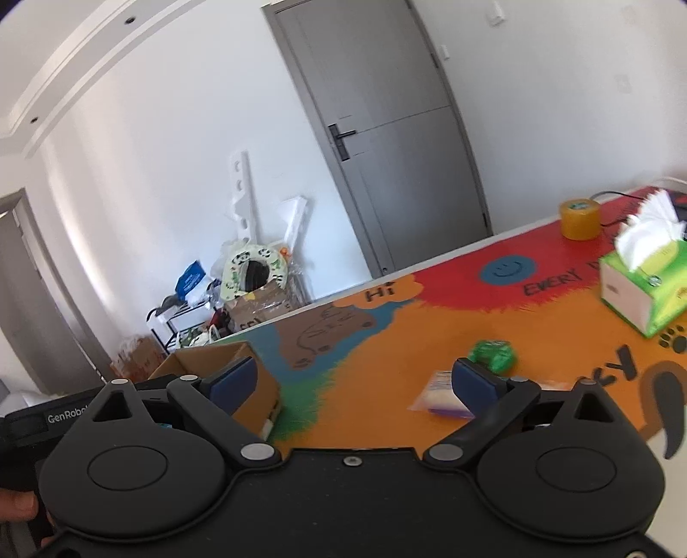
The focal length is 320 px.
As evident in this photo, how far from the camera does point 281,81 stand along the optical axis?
159.9 centimetres

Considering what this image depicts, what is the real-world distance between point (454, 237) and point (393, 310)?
1.70 meters

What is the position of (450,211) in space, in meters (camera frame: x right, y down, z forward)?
(0.627, -0.463, 1.964)

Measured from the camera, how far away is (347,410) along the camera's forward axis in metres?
0.34

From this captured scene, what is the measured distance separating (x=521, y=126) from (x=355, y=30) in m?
1.16

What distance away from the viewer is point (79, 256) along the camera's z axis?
6.430ft

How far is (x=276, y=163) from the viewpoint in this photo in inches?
70.85

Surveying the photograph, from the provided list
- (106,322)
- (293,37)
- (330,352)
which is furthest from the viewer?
(106,322)

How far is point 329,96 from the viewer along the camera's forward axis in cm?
165.5

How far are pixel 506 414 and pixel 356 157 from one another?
6.274ft

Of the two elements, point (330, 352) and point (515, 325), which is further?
point (330, 352)

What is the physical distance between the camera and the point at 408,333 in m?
0.43

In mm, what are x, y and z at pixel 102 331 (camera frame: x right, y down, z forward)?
(-2197, 419, 2171)

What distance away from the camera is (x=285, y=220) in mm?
1929

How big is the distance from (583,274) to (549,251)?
0.315 ft

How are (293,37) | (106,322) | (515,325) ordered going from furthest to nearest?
(106,322), (293,37), (515,325)

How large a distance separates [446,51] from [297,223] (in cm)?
135.3

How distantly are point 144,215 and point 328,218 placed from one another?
1.31m

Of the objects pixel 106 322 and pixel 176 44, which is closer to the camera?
pixel 176 44

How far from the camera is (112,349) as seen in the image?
2233 mm

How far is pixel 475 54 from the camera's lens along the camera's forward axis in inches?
44.85

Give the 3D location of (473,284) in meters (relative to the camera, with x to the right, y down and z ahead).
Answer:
(0.185, 0.001, 0.469)

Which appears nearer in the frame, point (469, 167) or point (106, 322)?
point (469, 167)
